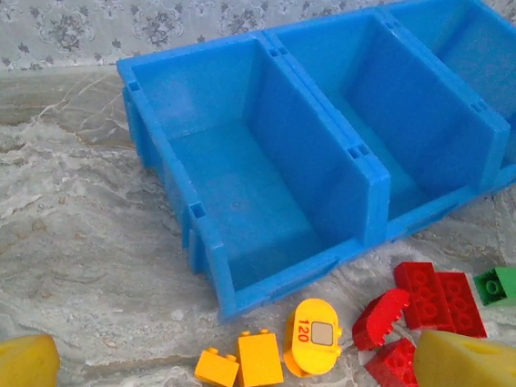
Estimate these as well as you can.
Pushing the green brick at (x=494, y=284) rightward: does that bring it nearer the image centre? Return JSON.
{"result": "no"}
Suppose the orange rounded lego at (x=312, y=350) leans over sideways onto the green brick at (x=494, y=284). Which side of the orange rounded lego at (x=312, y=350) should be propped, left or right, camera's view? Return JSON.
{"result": "right"}
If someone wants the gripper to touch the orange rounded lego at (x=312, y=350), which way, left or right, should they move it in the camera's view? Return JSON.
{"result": "right"}
